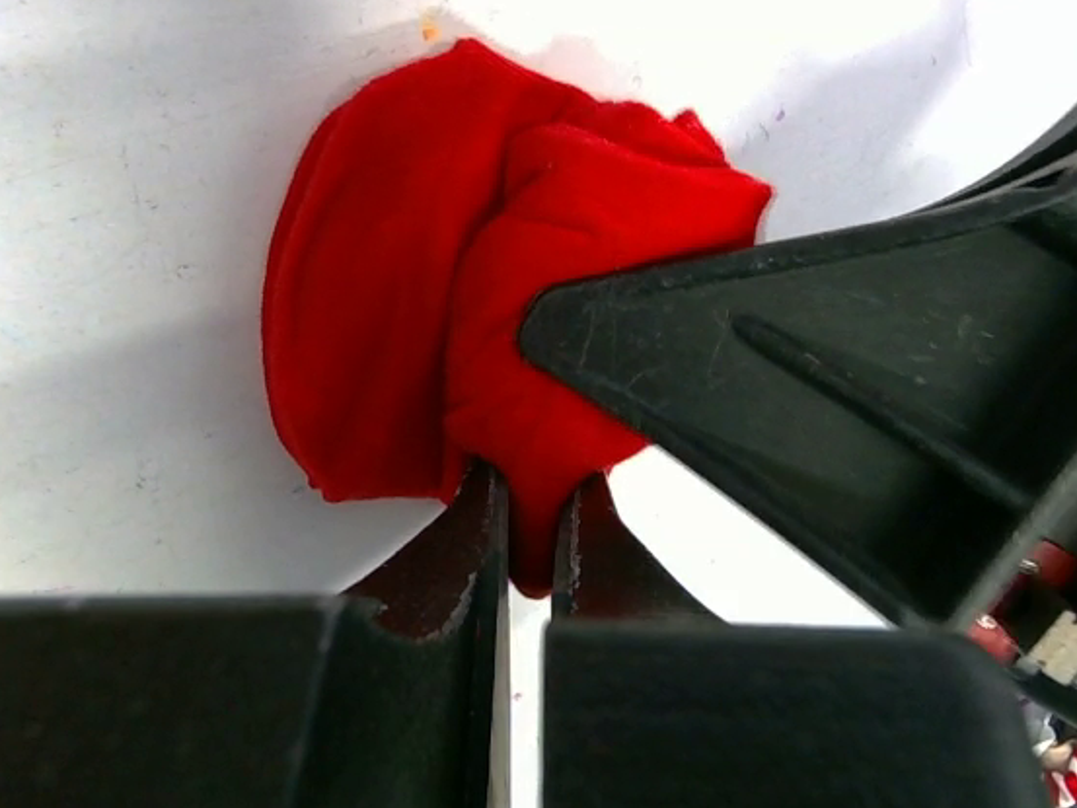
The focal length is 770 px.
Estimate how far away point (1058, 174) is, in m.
0.107
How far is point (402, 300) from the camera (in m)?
0.126
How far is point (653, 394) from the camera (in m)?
0.122
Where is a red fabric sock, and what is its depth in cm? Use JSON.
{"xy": [472, 185], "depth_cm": 12.4}
